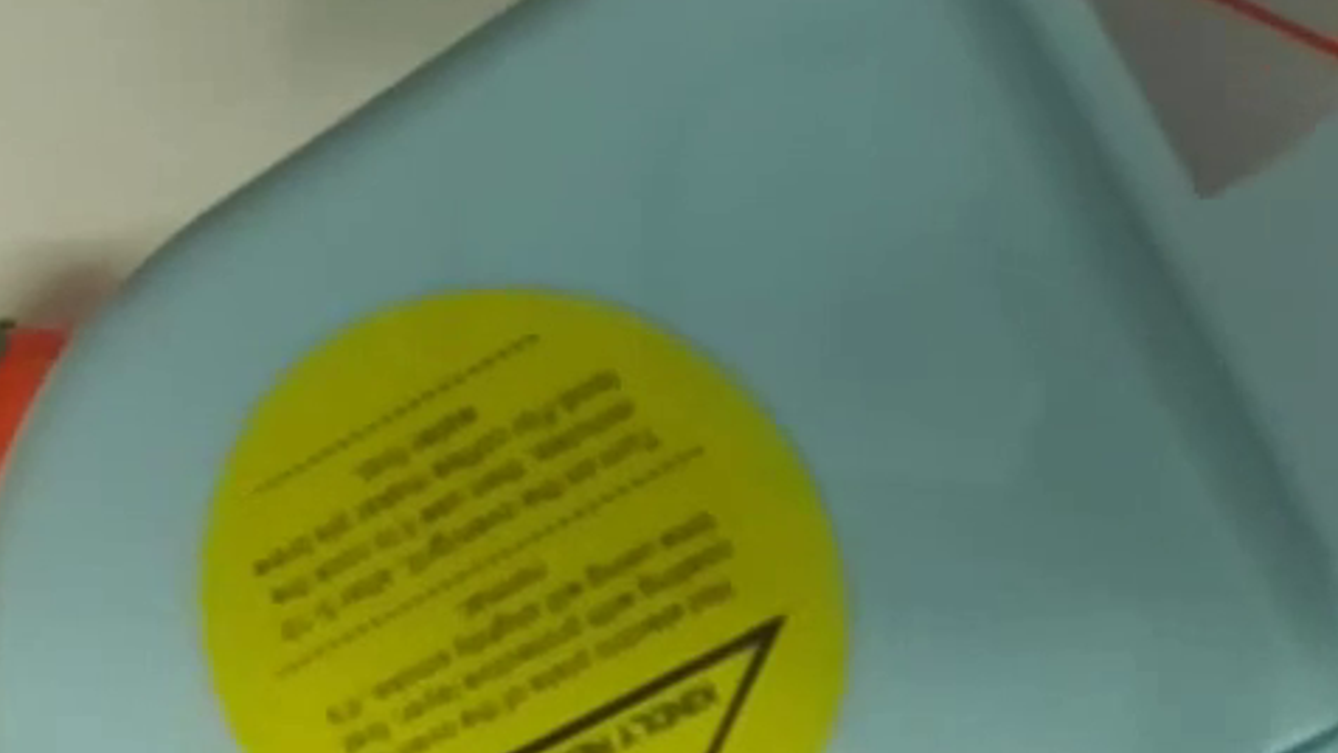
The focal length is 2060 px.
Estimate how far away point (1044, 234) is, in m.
0.189
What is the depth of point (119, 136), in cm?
39.8
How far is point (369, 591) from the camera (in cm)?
20.3
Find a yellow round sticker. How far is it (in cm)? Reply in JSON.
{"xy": [524, 535], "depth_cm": 20.0}
